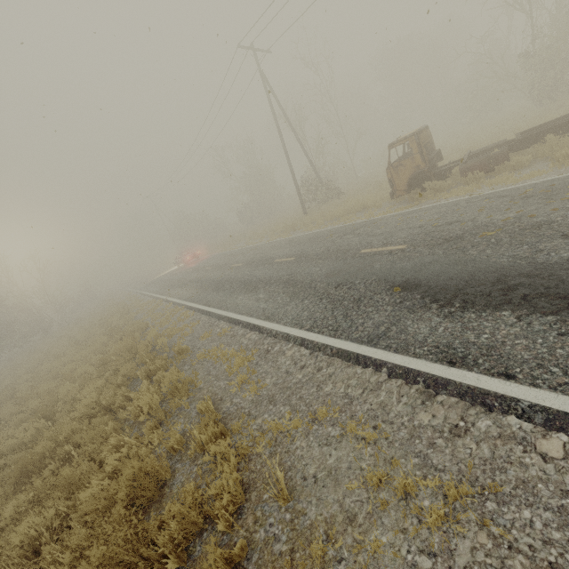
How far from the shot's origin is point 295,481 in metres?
3.30

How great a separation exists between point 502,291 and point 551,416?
2089 mm

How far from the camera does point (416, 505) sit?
8.45 feet

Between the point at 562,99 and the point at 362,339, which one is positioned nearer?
the point at 362,339

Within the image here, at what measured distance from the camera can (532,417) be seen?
2707mm

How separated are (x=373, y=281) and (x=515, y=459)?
13.8 feet

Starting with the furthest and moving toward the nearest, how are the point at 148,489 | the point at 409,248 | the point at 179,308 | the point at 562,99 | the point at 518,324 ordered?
1. the point at 562,99
2. the point at 179,308
3. the point at 409,248
4. the point at 148,489
5. the point at 518,324

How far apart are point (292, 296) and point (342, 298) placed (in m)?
1.88

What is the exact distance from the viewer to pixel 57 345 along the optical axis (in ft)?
64.7

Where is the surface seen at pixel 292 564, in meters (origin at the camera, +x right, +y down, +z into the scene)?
(0.08, 2.56, 2.60)

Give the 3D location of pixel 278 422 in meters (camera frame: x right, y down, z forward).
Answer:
(-0.08, 2.03, 4.17)

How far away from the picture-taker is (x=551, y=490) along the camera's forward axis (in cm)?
226

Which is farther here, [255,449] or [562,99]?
[562,99]

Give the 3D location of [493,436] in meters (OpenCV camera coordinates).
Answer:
(2.04, 1.48, 2.77)

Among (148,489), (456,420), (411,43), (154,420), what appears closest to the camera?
(456,420)

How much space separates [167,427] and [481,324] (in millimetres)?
5647

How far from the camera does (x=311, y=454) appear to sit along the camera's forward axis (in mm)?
3521

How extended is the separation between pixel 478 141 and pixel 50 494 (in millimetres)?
23136

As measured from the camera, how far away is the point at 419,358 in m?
3.89

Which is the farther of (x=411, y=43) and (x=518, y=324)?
(x=411, y=43)

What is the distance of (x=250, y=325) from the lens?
7824 mm
